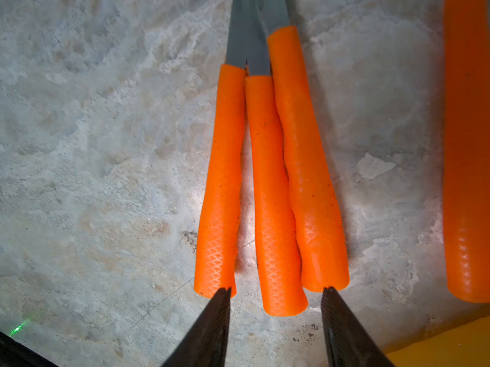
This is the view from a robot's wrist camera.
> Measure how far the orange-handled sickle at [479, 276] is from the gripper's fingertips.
Around 11.0 centimetres, I'd say.
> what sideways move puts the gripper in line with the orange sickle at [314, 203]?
2.3 centimetres to the right or so.
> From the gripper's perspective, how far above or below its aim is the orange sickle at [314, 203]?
2.5 centimetres up relative to the gripper axis.
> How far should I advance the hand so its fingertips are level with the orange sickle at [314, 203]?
About 3.8 centimetres along the axis.
